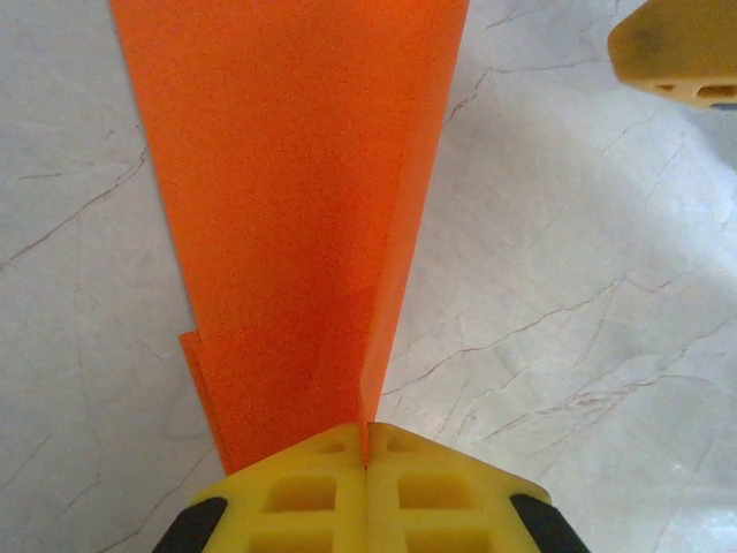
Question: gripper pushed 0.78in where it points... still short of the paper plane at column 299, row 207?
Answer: Yes

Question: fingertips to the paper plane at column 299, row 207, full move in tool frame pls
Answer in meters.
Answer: Left by 0.016m, up by 0.039m and forward by 0.039m

